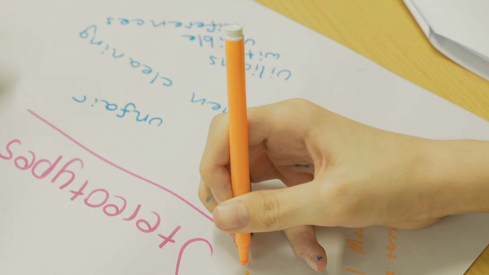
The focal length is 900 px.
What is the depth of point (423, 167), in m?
0.49
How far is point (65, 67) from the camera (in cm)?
57.8
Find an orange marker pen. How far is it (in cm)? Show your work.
Location: (238, 123)
Endpoints: (233, 24), (244, 263)
Apparent size = √((244 - 233)² + (263 - 24)²) = 239 px
Real size ≈ 12.2 cm
Depth = focal length · real size / apparent size = 900 · 12.2 / 239 = 45.9 cm
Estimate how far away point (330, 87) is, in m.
0.56
